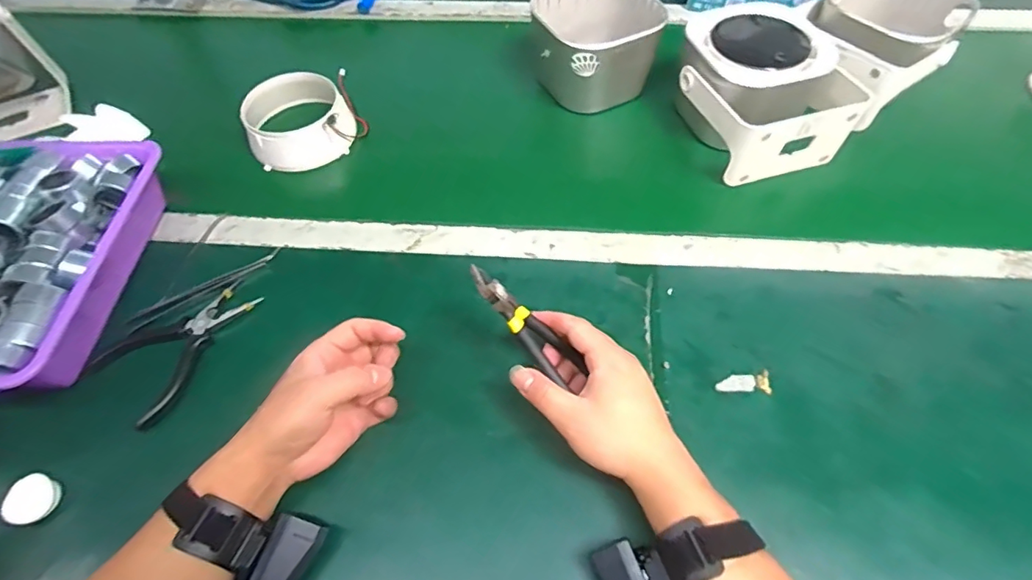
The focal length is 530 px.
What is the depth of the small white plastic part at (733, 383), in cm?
45.9
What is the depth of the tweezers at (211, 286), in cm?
52.0
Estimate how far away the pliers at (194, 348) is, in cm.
49.1
